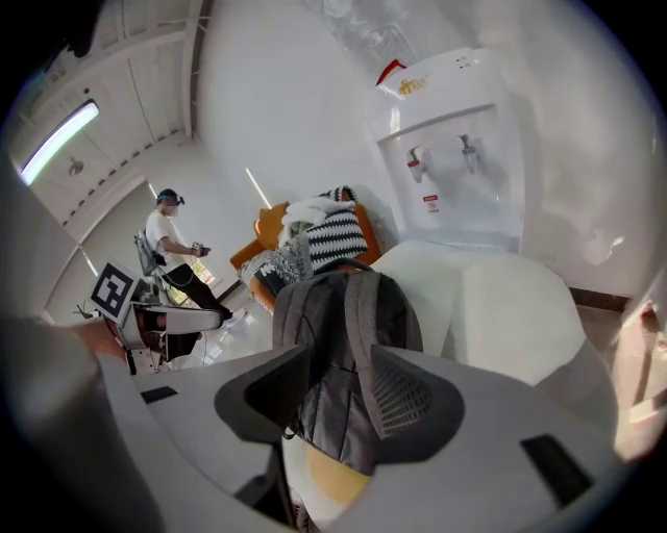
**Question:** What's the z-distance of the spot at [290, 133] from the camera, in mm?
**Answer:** The spot at [290, 133] sits about 756 millimetres away.

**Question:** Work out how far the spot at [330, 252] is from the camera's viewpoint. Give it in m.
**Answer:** I'd estimate 0.637 metres.

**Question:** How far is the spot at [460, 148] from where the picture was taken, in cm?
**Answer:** Maybe 19.5 centimetres.

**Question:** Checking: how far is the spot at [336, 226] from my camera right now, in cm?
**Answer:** Roughly 66.6 centimetres.

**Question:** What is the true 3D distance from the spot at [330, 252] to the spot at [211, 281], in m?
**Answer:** They're about 2.651 metres apart.

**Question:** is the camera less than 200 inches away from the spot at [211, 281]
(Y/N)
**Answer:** Y

